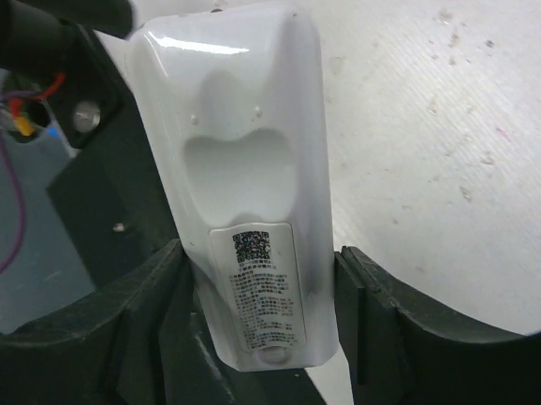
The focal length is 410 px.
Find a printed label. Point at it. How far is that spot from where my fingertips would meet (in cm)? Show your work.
Where the fingertips would meet: pixel (264, 251), depth: about 14.9 cm
Printed label: pixel (251, 246), depth: about 12.0 cm
Ahead = object depth - fingertip depth = 12.0 - 14.9 = -2.9 cm
Right of the fingertips: about -0.3 cm
Down from the fingertips: about -0.5 cm
Distance = sqrt(ahead^2 + right^2 + down^2) = sqrt((-2.9)^2 + (-0.3)^2 + (-0.5)^2) = 3.0 cm
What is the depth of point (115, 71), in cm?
36.3
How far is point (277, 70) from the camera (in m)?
0.095
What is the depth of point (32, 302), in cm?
39.8
